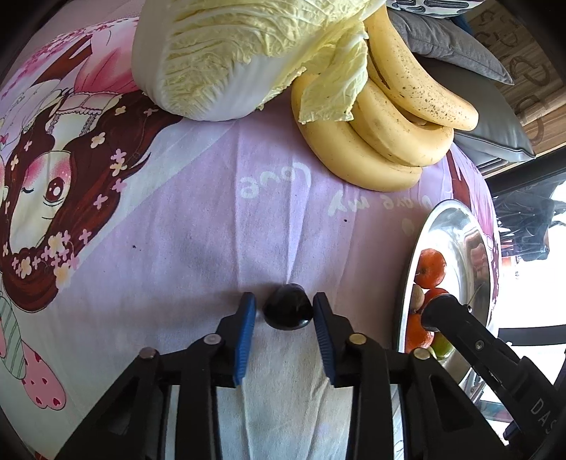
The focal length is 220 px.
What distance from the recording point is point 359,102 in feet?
0.405

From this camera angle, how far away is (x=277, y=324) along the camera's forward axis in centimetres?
11.5

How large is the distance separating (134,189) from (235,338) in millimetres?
132

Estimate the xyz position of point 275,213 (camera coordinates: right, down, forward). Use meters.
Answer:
(-0.006, -0.021, 0.162)

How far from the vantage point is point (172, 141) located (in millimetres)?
145

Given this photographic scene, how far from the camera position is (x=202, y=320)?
13.5 cm

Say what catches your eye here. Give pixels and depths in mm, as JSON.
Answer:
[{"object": "small dark round cherry", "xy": [288, 307], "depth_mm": 115}, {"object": "cloth-covered tabletop", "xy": [197, 226], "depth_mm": 144}]

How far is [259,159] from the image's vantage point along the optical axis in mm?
165

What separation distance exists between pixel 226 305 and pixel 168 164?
0.115 metres

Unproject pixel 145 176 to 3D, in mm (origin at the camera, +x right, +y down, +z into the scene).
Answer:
(-105, -50, 135)

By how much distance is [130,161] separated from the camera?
0.431 feet

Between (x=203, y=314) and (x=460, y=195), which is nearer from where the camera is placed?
(x=203, y=314)

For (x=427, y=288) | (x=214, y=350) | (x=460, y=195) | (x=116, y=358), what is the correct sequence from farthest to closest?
1. (x=460, y=195)
2. (x=427, y=288)
3. (x=116, y=358)
4. (x=214, y=350)

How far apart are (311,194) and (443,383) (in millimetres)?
156

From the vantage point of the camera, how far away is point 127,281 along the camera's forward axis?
0.122 meters

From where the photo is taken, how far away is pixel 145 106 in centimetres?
13.9

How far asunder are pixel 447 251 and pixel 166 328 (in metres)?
0.302

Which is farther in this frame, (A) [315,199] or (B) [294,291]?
(A) [315,199]
